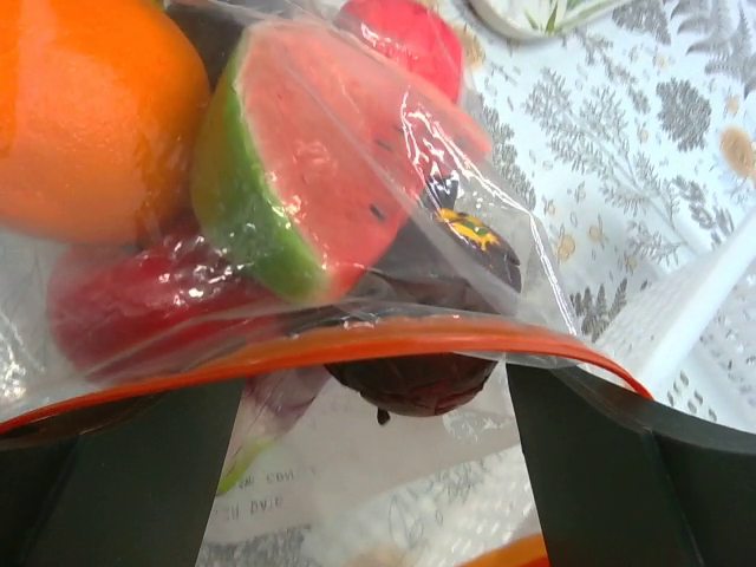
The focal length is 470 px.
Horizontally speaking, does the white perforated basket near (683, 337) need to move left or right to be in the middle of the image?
left

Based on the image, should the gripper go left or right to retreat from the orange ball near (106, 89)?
right

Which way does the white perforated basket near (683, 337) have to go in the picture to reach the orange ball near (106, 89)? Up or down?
up

